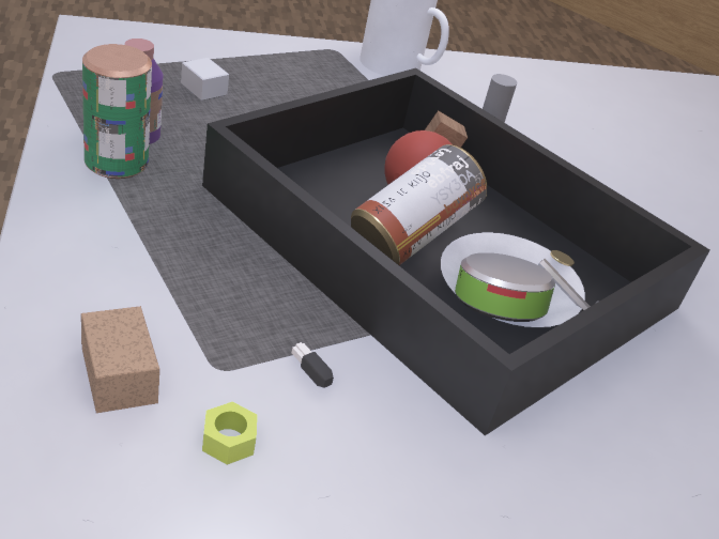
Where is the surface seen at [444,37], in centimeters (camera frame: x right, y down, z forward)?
(11.0, -30.1, 114.8)

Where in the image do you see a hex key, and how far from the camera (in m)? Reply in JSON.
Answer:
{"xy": [564, 286], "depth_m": 0.831}

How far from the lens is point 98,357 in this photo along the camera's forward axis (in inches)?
25.50

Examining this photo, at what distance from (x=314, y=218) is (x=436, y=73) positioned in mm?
514

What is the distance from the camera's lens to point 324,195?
0.935 meters

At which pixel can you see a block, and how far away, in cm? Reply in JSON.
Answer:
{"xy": [204, 78], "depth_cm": 103.5}

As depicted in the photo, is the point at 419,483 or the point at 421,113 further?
the point at 421,113

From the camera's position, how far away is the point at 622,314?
0.776 m

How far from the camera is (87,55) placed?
83.6 centimetres

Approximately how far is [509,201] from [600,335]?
262 mm

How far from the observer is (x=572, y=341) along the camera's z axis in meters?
0.726

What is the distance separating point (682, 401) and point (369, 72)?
0.619 m

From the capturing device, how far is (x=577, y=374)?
78.9 cm

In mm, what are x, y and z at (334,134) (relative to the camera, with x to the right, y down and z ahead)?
(-29, -153, 995)

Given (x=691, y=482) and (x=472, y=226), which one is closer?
(x=691, y=482)

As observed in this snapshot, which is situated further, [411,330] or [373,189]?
[373,189]

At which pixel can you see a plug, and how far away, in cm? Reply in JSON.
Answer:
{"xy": [314, 366], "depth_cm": 71.7}

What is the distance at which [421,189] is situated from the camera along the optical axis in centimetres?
80.4

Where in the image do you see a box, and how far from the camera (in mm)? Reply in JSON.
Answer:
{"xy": [119, 359], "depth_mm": 650}

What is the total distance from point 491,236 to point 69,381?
43.9 centimetres

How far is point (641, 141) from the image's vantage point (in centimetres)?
117.0
